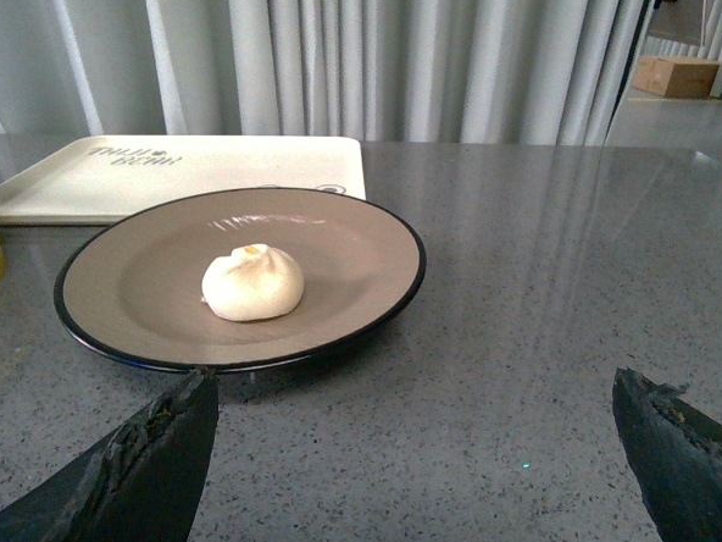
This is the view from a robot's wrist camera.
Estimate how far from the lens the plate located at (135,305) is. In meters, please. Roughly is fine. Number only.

0.29

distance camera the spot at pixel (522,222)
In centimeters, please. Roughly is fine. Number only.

48

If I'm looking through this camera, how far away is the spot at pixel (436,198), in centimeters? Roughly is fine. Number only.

53

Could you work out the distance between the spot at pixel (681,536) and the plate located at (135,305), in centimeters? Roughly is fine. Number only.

28

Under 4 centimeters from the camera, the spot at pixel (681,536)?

No.

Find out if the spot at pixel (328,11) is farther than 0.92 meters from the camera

No.

